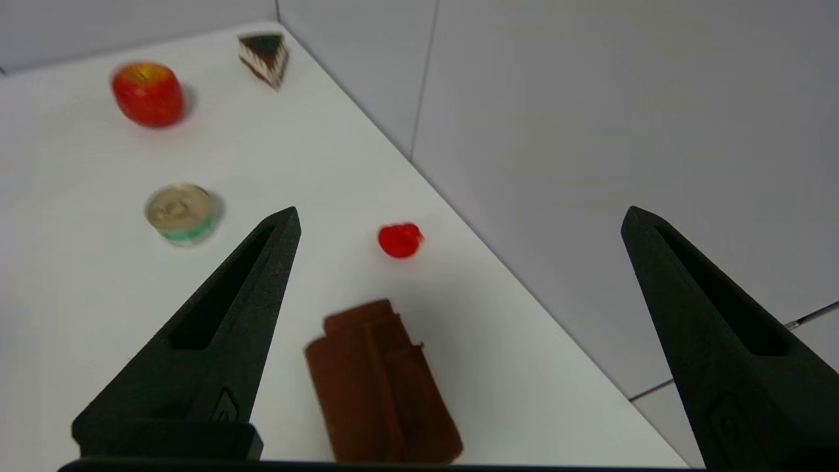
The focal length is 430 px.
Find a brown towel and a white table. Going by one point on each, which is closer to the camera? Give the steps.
Brown towel: pixel (387, 393), depth ≈ 36.9 cm
White table: pixel (524, 393), depth ≈ 43.9 cm
Depths: 36.9 < 43.9
Answer: brown towel
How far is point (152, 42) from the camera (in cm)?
68.1
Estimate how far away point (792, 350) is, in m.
0.073
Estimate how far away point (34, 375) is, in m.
0.385
